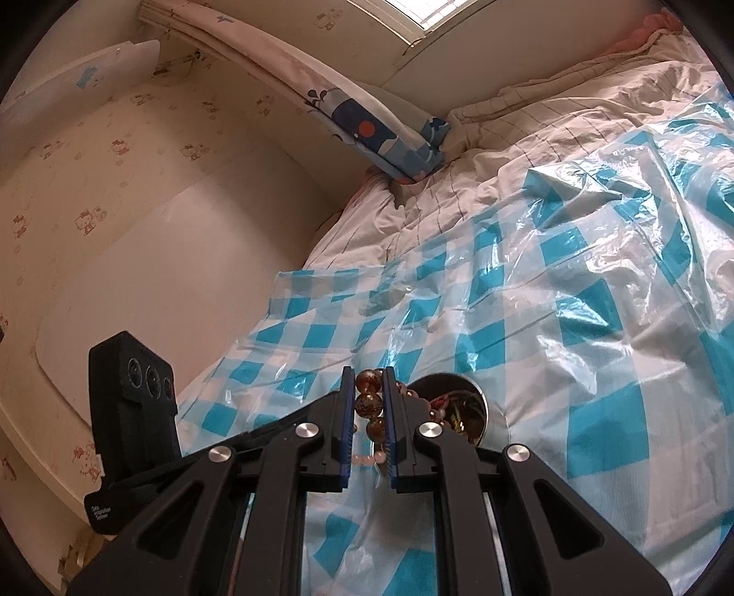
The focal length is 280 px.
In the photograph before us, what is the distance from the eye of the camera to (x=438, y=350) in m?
0.303

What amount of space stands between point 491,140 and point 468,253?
53.5 cm

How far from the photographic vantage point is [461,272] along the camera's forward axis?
0.401 metres

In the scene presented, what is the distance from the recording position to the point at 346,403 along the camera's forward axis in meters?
0.093

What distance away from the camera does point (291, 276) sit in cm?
67.8

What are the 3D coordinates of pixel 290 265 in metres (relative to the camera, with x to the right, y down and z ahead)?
(-0.287, -0.156, 1.012)

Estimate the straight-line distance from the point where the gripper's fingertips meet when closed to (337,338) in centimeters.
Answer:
39.1

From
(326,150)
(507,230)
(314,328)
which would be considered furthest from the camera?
(326,150)

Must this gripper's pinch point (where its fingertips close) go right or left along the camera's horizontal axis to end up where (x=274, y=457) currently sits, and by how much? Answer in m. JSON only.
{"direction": "left", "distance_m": 0.025}

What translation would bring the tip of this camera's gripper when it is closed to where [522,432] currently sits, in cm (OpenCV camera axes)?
(11.2, 5.5, 4.0)

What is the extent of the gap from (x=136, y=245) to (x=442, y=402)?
0.971m

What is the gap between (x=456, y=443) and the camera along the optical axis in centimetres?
6.9

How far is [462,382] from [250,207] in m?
1.044

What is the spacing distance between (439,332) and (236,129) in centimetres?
133.0

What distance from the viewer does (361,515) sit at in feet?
0.659

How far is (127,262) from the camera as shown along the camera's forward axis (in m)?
0.638

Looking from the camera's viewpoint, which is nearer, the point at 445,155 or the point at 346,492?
the point at 346,492

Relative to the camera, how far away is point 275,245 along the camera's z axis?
999 mm

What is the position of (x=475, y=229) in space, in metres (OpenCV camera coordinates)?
(0.187, -0.138, 0.455)

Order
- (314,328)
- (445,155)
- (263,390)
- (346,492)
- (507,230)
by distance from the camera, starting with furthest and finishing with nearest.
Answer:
(445,155), (314,328), (263,390), (507,230), (346,492)

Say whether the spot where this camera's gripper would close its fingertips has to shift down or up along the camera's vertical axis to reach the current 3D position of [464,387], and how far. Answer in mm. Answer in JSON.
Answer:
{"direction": "down", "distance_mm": 24}

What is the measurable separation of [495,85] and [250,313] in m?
1.117

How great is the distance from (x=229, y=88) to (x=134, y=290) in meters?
1.129

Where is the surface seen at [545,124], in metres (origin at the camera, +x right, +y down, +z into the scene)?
(0.427, -0.442, 0.474)

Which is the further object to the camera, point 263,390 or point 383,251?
point 383,251

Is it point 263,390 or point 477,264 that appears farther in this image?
point 263,390

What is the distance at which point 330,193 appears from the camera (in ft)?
4.051
